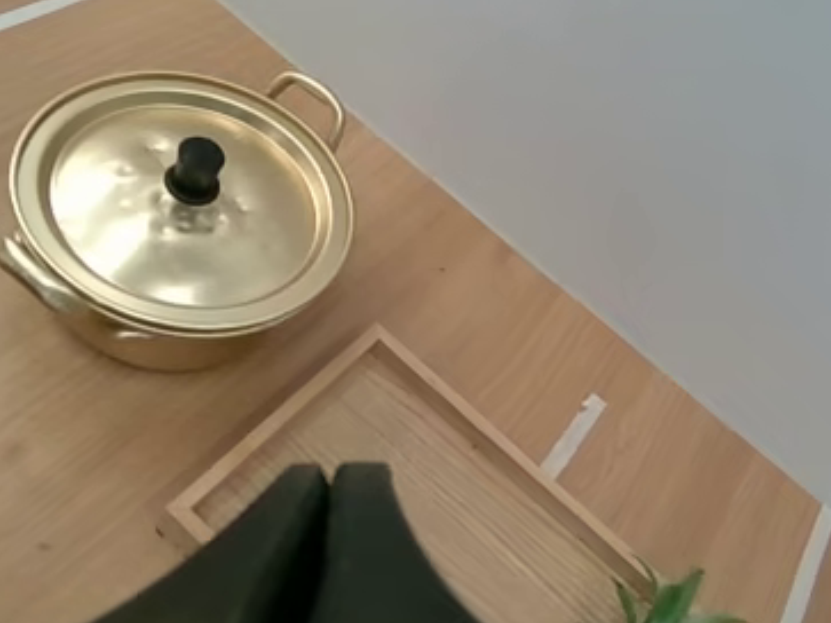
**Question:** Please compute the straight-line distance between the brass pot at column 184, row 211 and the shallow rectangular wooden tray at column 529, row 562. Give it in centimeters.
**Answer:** 25.4 centimetres

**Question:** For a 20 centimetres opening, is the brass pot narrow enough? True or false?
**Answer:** true

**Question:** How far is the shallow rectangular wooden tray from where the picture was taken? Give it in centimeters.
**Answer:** 46.8 centimetres

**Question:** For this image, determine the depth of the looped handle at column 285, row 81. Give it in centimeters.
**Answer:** 51.3 centimetres

